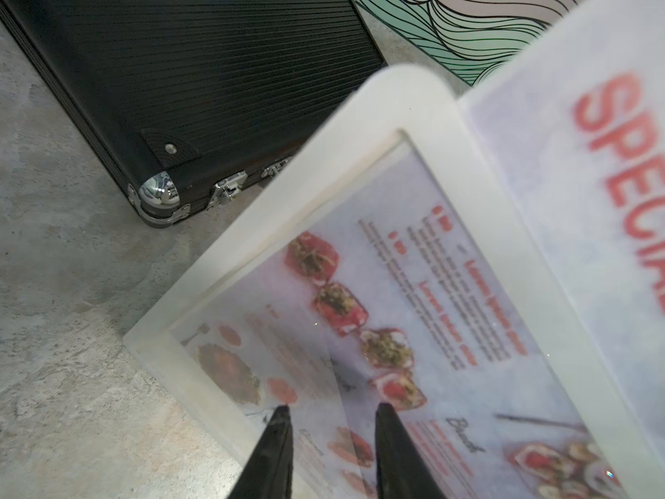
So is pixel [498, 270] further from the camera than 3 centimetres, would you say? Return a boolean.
True
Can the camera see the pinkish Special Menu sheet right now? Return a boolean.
True
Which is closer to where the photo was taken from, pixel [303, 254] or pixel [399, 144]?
Pixel [399, 144]
